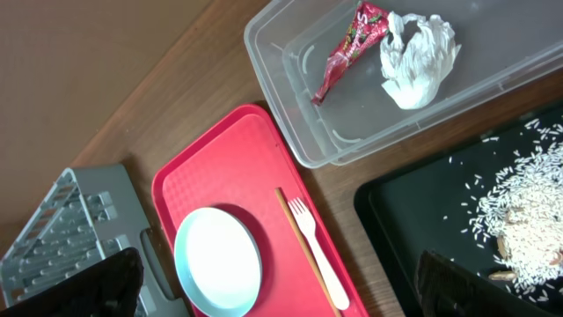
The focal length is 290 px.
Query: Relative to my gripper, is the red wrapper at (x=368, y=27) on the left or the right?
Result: Right.
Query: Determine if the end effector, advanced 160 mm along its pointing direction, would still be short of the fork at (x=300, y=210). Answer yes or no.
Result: Yes.
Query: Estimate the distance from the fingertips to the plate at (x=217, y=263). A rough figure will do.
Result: 43 cm.
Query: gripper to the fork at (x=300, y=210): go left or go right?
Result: Right.
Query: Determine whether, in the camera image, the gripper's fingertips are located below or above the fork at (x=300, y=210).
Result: Below.
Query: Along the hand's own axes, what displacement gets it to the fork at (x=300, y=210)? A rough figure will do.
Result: 3 cm right / 17 cm down / 27 cm forward.
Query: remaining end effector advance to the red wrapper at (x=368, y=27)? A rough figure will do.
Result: 31 cm.
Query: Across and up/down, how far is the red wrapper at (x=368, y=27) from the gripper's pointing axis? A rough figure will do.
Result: 11 cm right / 7 cm up.
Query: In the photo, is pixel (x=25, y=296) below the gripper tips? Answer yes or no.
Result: Yes.
